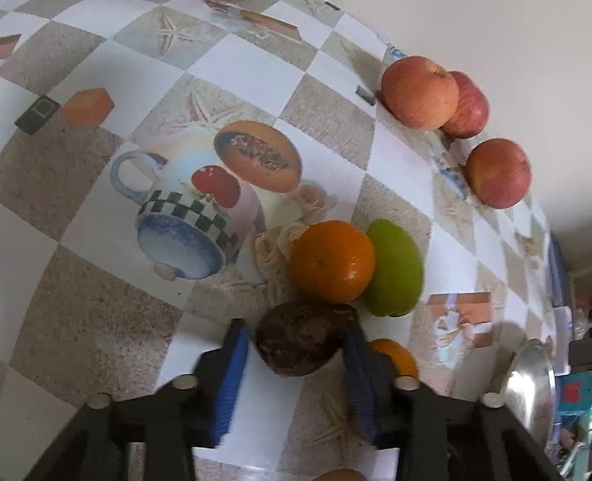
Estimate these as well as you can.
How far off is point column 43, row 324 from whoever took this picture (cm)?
8.6 centimeters, roughly.

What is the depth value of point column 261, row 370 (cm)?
It's roughly 12.7 centimeters from the lens.

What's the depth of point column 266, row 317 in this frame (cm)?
Roughly 12.0 centimeters from the viewpoint.

